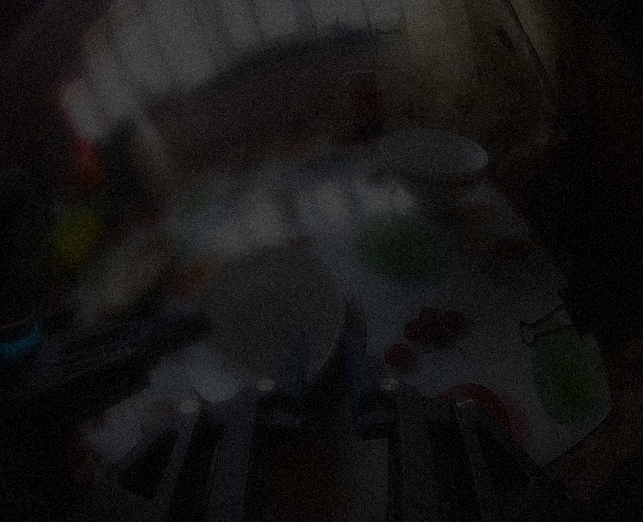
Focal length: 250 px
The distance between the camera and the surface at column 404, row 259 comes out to 218 millimetres.
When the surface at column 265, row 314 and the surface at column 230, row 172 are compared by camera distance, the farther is the surface at column 230, row 172.
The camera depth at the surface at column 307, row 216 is 294 millimetres.
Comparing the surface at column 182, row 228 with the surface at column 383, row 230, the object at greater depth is the surface at column 182, row 228.
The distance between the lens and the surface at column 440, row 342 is 160 millimetres.
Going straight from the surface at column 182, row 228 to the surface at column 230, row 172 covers 178 millimetres.
